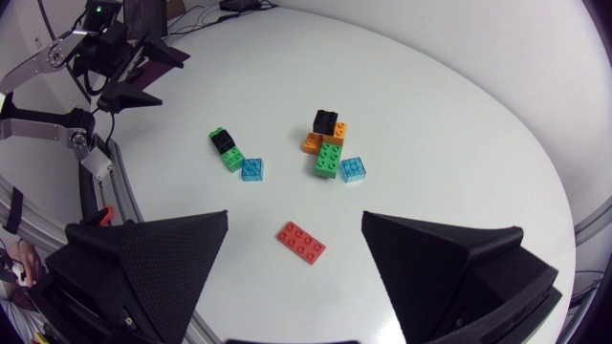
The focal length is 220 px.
Q: For this image, determine the depth of the flat red brick near (301, 242).
A: Its depth is about 28.0cm.
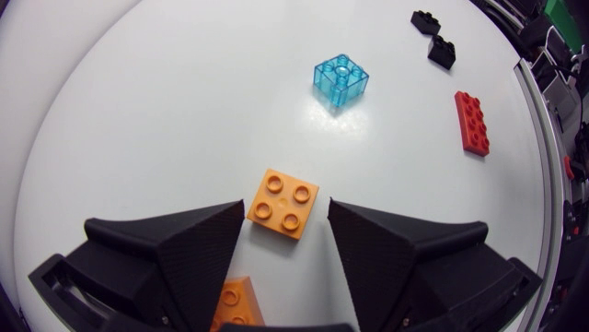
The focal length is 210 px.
Q: For this image, determine the depth of the orange square brick near (282, 203).
A: Its depth is about 10.9cm.
